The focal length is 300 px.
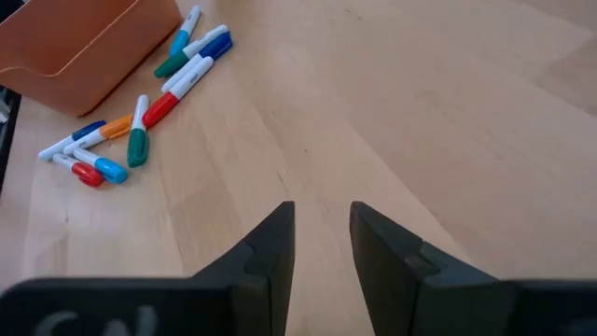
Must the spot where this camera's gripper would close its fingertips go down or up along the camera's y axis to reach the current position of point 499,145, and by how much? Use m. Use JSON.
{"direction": "up", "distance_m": 0.031}

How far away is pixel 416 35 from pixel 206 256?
0.21m

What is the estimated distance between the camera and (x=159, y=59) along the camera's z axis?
1.093ft

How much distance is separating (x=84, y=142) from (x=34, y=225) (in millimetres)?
82

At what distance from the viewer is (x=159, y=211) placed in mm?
220

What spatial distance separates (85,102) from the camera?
0.31 m

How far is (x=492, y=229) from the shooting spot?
0.462 feet

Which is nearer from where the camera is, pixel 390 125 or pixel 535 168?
pixel 535 168

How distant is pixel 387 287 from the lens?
0.245 ft

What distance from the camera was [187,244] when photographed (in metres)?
0.20

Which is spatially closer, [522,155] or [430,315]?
[430,315]

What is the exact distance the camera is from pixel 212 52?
0.945 ft

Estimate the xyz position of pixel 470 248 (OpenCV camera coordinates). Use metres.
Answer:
(0.079, 0.037, 0.140)

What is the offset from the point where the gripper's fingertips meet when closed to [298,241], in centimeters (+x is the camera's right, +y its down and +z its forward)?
(-1.1, 2.2, 6.2)

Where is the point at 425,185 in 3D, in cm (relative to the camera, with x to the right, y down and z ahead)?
(6.7, 0.8, 16.2)

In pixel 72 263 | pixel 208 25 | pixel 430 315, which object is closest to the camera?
pixel 430 315

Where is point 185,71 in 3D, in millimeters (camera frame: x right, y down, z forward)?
(-107, -92, 284)

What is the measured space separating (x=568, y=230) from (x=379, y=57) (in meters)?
0.15

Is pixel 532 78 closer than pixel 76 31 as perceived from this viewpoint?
Yes

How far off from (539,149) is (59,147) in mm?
388

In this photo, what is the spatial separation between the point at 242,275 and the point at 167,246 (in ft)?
0.54

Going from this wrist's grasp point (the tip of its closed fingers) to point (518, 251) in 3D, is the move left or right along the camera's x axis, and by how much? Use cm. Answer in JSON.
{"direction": "right", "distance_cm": 8.6}

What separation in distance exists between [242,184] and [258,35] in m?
0.16

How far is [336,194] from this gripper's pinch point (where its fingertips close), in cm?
6.9

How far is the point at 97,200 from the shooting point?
0.25 metres

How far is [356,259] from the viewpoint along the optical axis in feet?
0.32

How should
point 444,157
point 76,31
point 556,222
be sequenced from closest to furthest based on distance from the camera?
point 556,222, point 444,157, point 76,31
